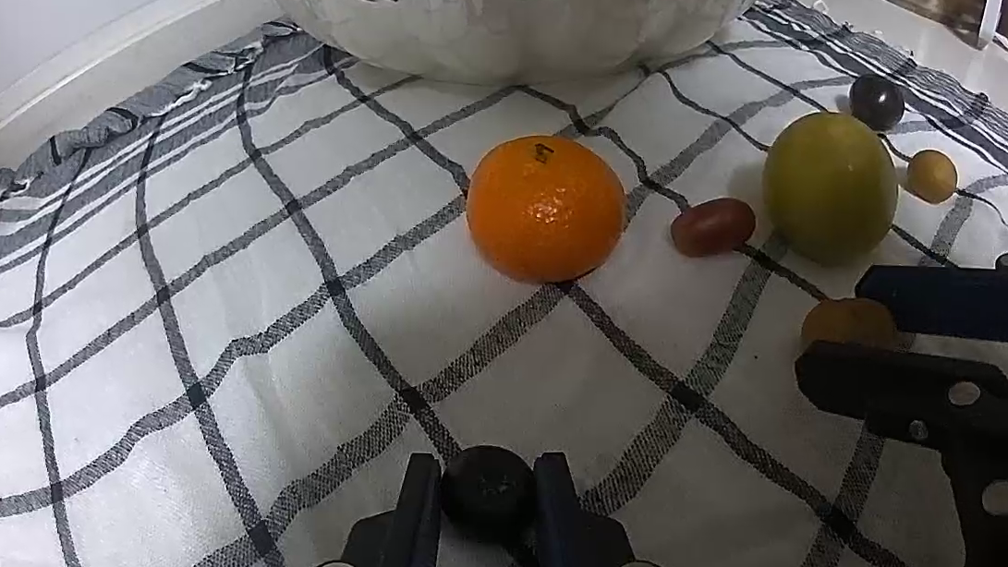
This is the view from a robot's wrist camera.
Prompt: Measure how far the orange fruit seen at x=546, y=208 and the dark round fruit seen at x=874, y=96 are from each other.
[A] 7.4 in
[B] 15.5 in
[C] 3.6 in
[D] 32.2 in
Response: A

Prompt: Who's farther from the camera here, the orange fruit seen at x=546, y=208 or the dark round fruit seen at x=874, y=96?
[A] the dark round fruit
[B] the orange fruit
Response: A

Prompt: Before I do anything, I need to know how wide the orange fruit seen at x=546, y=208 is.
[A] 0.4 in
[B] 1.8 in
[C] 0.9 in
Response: B

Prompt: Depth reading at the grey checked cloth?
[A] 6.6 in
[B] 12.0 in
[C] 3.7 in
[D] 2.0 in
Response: A

